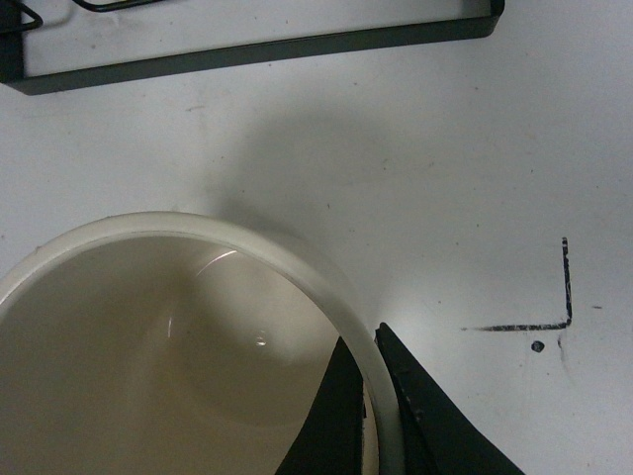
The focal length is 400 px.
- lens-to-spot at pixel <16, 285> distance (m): 0.077
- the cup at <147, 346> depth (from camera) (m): 0.144
